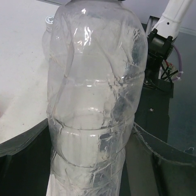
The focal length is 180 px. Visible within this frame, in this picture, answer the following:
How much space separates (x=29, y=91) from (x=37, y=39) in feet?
0.787

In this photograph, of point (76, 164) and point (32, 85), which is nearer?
point (76, 164)

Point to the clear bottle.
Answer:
(95, 102)

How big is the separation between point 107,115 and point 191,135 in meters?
0.501

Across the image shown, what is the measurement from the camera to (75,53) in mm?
87

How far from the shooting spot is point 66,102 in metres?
0.094

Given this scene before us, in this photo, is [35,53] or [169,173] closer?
[169,173]

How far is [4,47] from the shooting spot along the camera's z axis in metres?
0.631

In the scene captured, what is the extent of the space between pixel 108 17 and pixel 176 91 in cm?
56.9

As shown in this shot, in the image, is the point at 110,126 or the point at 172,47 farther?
the point at 172,47

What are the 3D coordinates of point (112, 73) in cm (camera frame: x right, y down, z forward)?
(0.7, -1.2, 8.7)

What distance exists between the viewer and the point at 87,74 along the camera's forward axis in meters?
0.087

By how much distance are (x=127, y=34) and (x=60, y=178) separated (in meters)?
0.096

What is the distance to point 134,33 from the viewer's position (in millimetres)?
88

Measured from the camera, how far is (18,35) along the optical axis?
2.215ft

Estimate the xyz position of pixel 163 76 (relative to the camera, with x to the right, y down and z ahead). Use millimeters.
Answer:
(230, -76, 620)

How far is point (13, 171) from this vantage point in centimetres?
6.5

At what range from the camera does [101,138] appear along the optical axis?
97 mm
